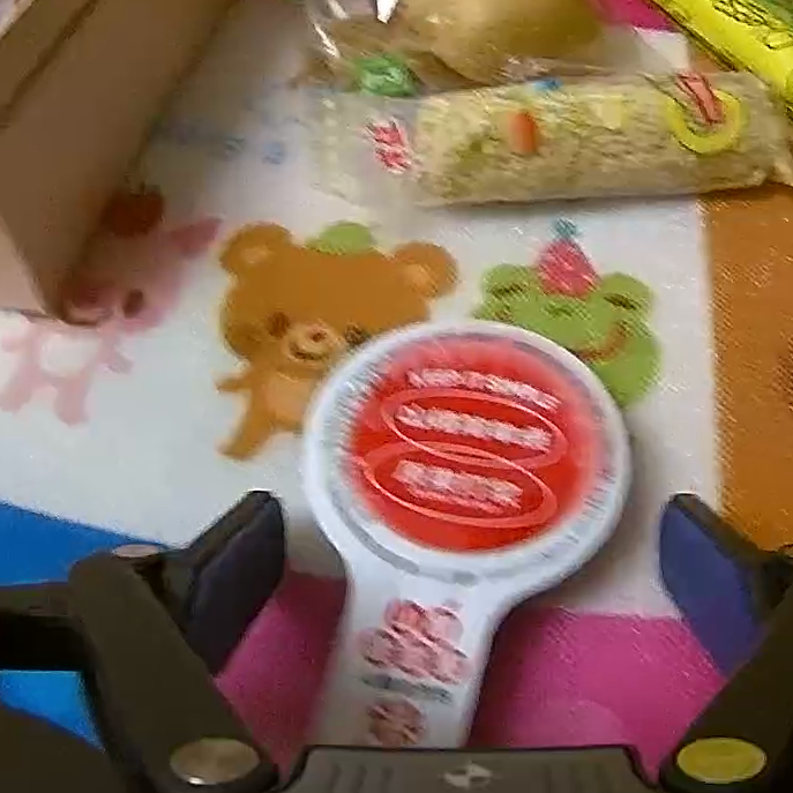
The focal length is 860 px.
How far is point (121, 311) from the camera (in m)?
0.19
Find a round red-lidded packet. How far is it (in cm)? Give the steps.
Location: (465, 455)
Edges: (329, 539), (615, 527)
Size in pixels = √((615 - 329)² + (539 - 527)²) = 286 px
Actual size ≈ 5.0 cm
Distance from the camera = focal length × actual size / size in pixels = 860 × 5.0 / 286 = 15.0 cm
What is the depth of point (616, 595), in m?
0.15
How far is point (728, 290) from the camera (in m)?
0.20
